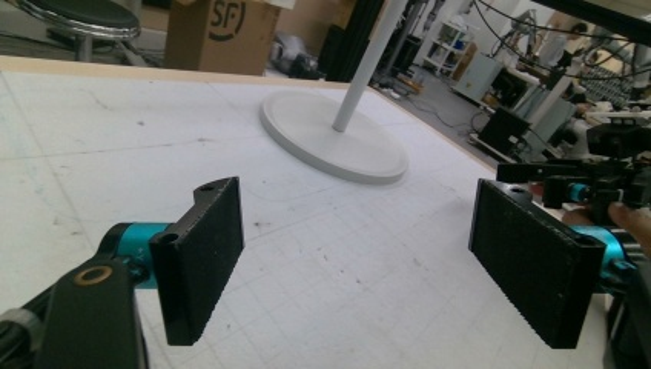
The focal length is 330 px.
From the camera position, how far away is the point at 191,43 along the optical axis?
1.676 m

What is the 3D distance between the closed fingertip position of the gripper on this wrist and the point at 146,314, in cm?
13.7

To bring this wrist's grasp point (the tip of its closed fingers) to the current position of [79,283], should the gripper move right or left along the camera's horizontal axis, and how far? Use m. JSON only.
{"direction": "left", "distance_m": 0.051}

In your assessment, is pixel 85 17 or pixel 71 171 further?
pixel 85 17

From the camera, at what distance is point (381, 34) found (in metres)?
0.401

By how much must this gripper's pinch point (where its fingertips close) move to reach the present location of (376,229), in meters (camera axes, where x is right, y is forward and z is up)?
(0.039, 0.207, -0.036)

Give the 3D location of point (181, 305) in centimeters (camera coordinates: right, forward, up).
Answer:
(-2.9, 6.8, -2.5)

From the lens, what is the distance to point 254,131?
0.382 metres

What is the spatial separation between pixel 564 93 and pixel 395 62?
1.704 meters

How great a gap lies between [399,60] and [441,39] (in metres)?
1.346

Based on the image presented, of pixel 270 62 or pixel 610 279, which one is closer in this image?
pixel 610 279

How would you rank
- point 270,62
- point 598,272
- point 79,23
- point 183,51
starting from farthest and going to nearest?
point 270,62 > point 183,51 > point 79,23 > point 598,272

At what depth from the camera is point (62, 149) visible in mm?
247

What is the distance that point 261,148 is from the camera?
0.358 meters

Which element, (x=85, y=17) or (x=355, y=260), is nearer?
(x=355, y=260)

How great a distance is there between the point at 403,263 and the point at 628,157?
0.838 ft

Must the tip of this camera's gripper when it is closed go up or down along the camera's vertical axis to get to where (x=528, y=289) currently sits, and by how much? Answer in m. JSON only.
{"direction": "down", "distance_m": 0.017}

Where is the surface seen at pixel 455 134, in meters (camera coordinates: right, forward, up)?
(1.145, 2.946, 0.441)

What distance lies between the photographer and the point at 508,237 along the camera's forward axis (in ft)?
0.276

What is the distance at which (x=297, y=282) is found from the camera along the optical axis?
23.3 cm

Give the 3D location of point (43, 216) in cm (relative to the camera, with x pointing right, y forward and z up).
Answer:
(-17.0, 19.9, -1.9)

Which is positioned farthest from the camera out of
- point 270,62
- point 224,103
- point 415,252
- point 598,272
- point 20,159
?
point 270,62

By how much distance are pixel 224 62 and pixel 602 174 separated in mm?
1819

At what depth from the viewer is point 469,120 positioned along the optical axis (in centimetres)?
357.6

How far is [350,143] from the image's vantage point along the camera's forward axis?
16.94 inches

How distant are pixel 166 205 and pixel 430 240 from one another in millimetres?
247

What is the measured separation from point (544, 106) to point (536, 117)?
0.346ft
